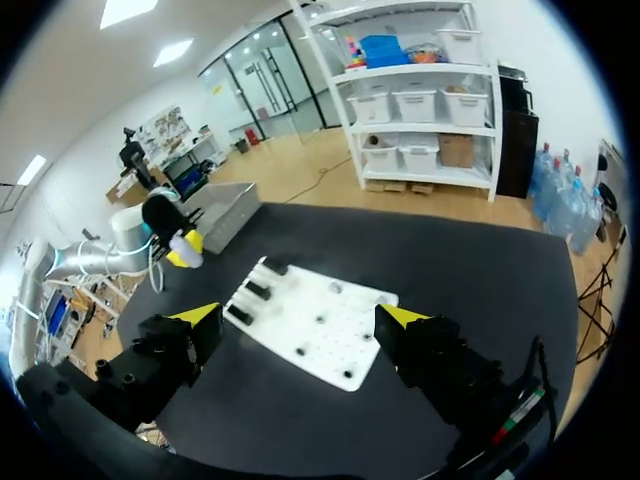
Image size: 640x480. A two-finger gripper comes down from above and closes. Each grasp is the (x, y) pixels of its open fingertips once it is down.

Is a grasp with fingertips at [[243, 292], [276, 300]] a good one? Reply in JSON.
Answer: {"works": true}

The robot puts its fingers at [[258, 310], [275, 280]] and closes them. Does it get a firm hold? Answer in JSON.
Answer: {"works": true}

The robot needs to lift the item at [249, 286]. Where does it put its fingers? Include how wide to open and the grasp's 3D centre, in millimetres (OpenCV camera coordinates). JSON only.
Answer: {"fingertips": [[255, 301], [266, 284]], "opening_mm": 40, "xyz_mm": [-88, 114, 386]}

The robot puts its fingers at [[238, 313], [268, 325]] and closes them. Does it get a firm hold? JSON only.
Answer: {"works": false, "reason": "finger_hits_object"}

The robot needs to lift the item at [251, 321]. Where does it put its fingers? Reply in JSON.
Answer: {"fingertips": [[237, 325], [250, 308]]}

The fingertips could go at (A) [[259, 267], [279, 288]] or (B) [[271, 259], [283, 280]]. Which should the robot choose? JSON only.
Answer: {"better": "B", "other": "slips"}

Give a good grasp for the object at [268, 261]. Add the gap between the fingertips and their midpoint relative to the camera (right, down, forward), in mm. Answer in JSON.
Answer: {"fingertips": [[266, 282], [290, 258]], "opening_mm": 70, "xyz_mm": [-56, 74, 413]}

